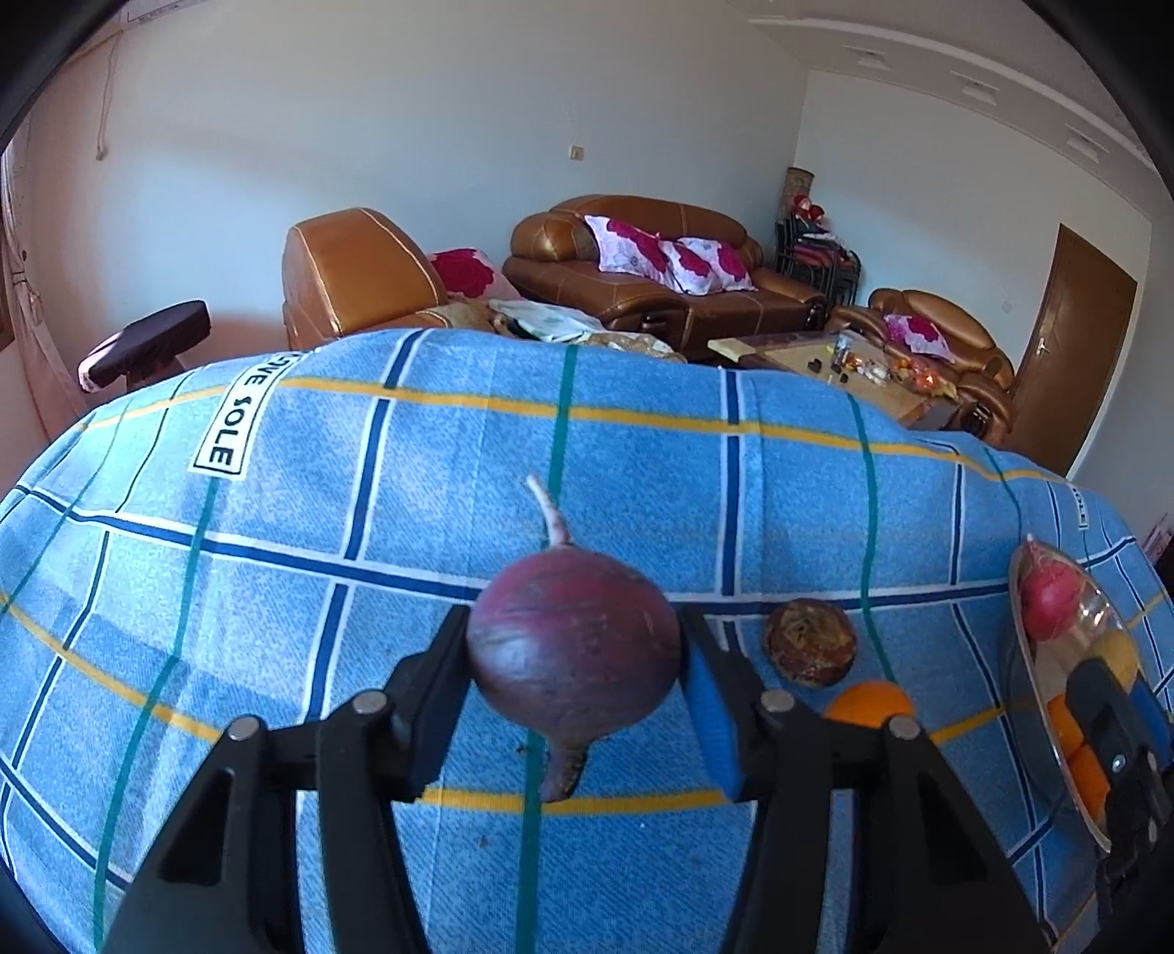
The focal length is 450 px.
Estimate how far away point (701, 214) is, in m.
2.552
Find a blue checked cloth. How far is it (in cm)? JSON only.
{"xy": [202, 564], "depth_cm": 14.3}
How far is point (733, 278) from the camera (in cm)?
239.7
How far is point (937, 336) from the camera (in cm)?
224.8
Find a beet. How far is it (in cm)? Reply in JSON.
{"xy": [572, 641], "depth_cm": 9.0}
